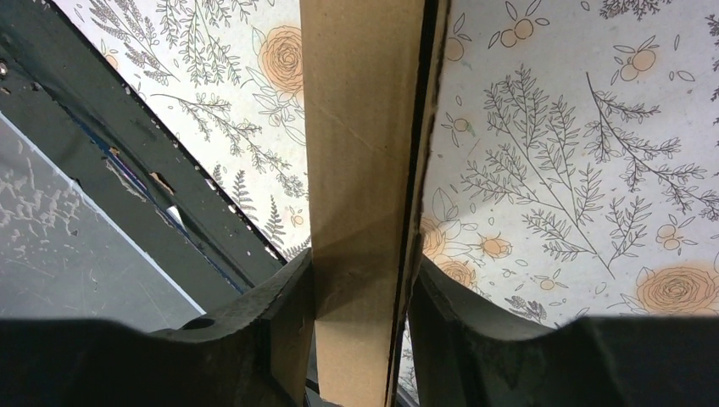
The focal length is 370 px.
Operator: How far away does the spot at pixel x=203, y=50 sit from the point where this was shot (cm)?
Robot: approximately 23.8 cm
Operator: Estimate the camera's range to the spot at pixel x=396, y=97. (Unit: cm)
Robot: approximately 8.8 cm
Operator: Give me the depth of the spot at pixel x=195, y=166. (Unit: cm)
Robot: approximately 28.6 cm
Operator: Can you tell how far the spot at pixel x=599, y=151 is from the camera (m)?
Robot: approximately 0.209 m
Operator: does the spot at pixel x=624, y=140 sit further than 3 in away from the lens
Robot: yes
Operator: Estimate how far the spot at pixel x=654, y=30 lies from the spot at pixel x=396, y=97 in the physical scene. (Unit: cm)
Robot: approximately 17.1 cm
